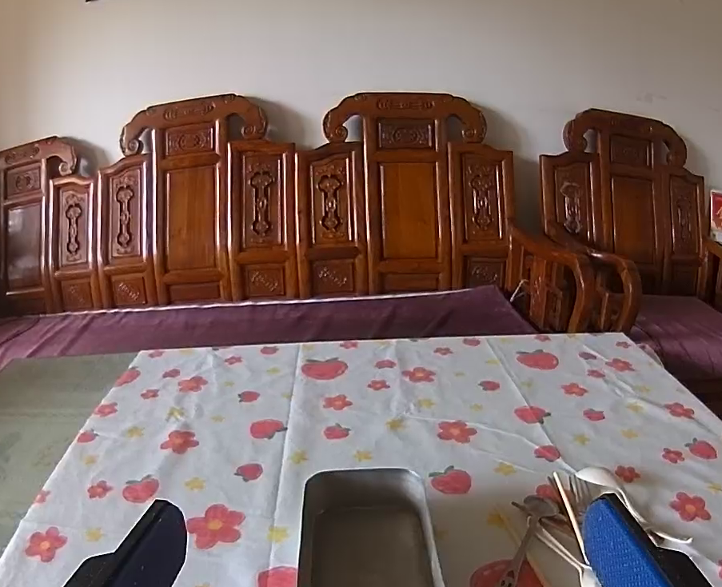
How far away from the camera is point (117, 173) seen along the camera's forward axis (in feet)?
5.05

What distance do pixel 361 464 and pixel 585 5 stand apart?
1.73 metres

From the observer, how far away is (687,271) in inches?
61.27

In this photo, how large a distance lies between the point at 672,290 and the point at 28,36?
2645 millimetres

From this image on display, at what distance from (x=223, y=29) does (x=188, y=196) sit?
592mm

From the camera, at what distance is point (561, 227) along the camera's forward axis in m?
1.53

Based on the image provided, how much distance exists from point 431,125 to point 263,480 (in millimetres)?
1289

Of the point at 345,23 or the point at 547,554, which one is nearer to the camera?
the point at 547,554

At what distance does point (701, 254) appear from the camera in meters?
1.54

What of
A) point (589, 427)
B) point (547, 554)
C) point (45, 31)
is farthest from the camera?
point (45, 31)

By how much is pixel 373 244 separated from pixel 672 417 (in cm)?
107.7

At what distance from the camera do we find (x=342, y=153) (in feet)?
5.07

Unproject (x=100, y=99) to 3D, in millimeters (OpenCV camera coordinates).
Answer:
(-935, -729, 1504)

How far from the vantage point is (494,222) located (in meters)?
1.56

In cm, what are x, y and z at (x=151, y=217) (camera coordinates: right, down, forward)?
(-70.5, -27.1, 154.9)

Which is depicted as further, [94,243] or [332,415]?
[94,243]

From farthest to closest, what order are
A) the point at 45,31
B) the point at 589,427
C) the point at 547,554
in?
1. the point at 45,31
2. the point at 589,427
3. the point at 547,554

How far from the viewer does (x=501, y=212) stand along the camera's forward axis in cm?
155.8

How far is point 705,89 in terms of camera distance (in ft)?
4.91

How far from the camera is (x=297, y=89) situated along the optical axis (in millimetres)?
1533

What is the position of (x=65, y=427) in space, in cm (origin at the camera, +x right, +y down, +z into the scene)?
(-47.7, 19.6, 66.5)

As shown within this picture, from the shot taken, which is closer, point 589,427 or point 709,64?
point 589,427

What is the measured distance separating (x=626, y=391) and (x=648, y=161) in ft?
3.94
